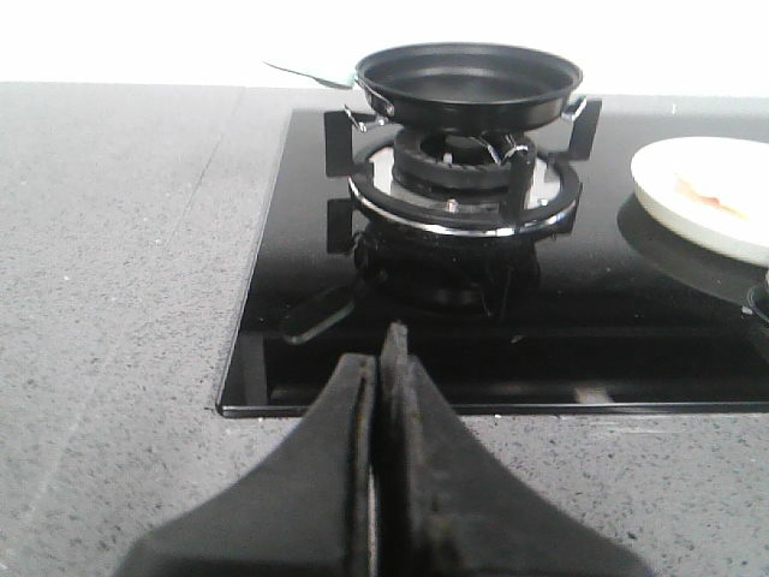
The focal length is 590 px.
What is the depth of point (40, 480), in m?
0.232
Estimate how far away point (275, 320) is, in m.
0.315
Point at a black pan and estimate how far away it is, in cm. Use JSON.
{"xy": [463, 89], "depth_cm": 47.4}
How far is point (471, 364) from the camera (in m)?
0.290
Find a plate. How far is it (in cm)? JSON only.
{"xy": [701, 185], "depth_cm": 45.6}
